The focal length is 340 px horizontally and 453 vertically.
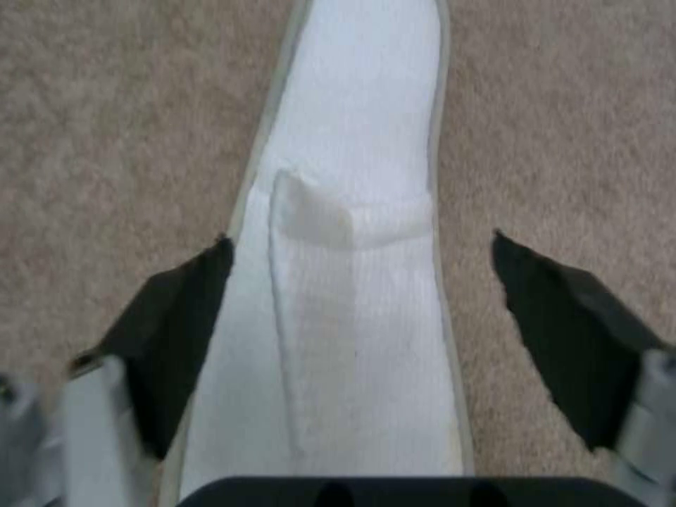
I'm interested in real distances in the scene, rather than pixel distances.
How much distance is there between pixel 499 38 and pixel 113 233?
23.8cm

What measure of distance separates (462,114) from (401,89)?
0.124 ft

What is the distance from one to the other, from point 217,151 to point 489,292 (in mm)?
144

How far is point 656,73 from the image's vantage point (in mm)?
232

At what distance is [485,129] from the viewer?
19.6cm

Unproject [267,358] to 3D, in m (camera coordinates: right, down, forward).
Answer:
(-0.031, 0.034, 0.144)

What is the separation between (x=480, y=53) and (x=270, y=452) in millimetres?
207

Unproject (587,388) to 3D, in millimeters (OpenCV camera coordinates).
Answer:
(62, 26, 85)

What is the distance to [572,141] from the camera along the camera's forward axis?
203mm

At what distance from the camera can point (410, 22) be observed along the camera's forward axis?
0.206 m

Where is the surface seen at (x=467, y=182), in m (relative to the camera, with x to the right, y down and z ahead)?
(0.068, -0.028, 0.183)

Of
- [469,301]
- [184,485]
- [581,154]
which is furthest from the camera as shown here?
[581,154]

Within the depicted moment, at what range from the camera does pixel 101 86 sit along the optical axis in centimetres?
17.5

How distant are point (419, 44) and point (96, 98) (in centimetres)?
17.7

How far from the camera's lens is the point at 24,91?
169 millimetres

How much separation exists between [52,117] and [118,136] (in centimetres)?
3.3

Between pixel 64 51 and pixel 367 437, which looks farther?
pixel 64 51

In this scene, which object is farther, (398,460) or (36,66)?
(36,66)

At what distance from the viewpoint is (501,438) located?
5.74 inches

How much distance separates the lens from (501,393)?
0.497ft

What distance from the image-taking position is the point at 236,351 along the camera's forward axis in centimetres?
14.4

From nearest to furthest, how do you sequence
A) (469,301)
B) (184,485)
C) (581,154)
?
(184,485)
(469,301)
(581,154)
